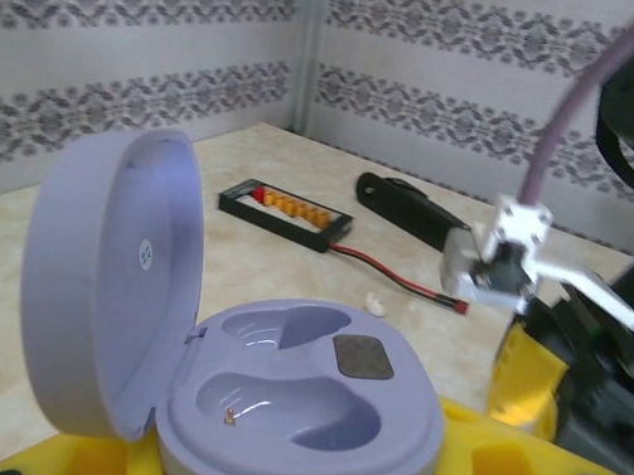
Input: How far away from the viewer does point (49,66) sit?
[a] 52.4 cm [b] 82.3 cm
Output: [a] 52.4 cm
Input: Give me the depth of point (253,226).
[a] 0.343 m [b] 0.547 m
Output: [b] 0.547 m
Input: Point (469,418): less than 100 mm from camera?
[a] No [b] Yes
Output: [b] Yes
